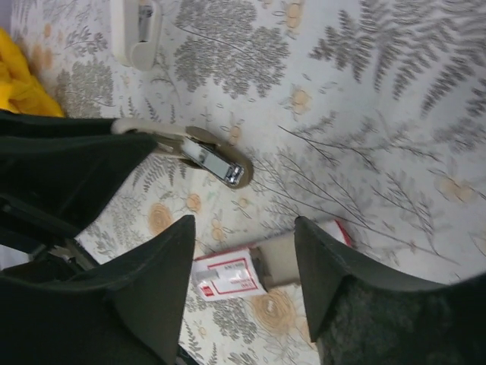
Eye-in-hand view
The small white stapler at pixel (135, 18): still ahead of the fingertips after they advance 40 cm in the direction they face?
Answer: no
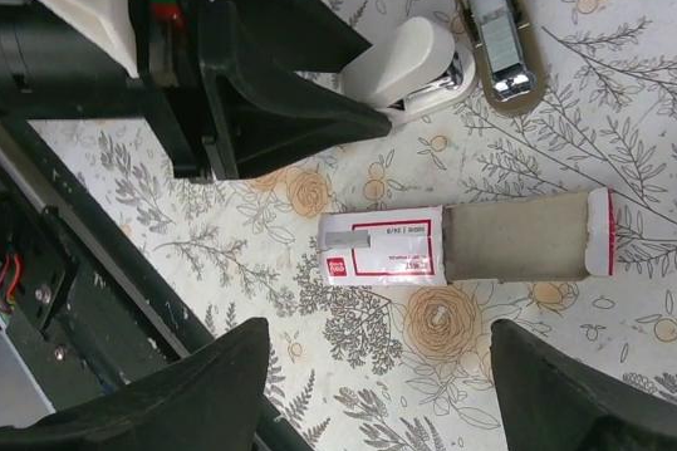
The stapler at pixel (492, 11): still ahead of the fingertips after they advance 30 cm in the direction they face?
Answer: no
